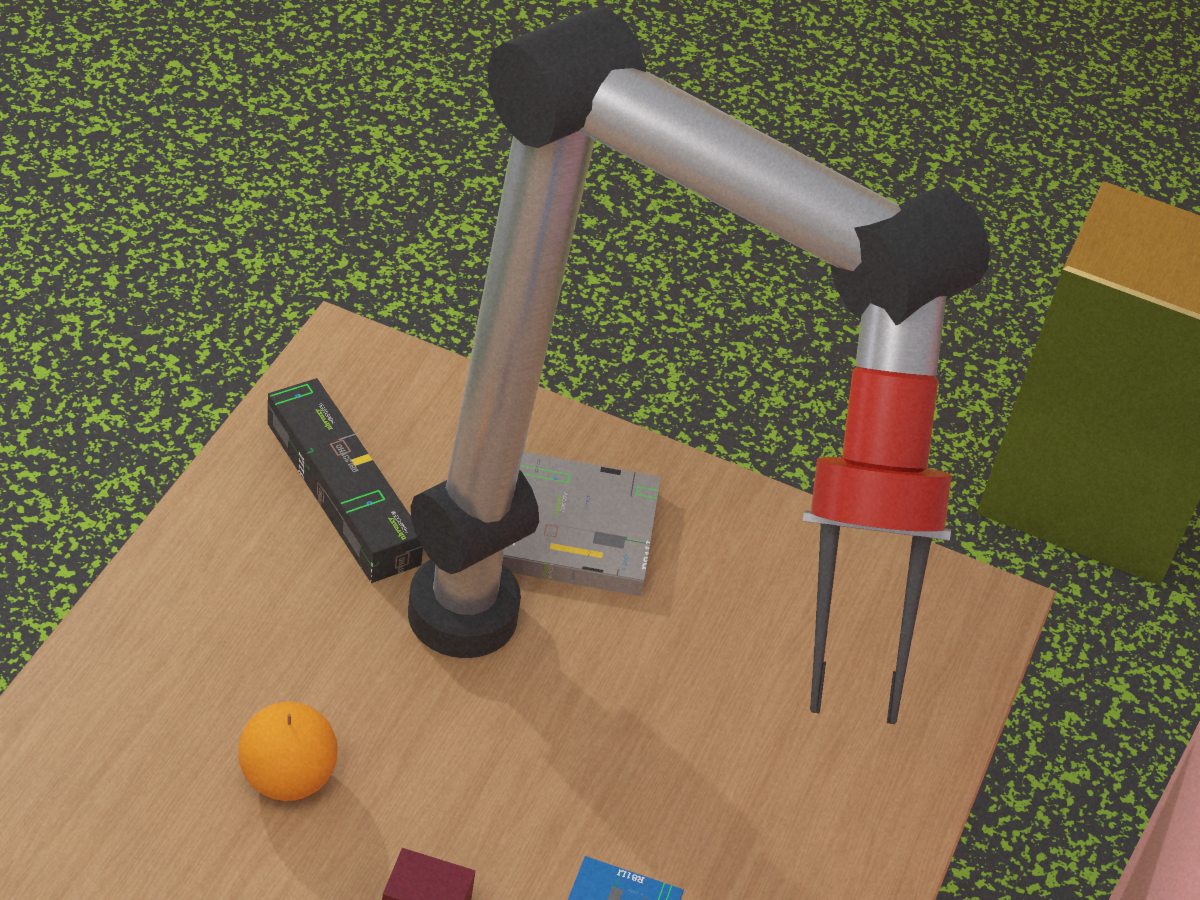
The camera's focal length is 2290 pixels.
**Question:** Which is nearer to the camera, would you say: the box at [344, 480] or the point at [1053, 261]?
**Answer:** the box at [344, 480]

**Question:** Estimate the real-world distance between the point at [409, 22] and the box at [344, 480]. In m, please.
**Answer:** about 1.8 m

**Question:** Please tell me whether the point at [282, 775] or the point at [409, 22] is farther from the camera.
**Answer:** the point at [409, 22]

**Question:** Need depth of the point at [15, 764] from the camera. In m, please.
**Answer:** about 1.7 m

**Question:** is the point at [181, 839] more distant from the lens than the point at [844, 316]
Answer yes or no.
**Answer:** no

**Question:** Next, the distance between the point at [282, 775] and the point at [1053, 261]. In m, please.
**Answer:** about 1.9 m

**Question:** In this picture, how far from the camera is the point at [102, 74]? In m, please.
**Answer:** about 3.3 m

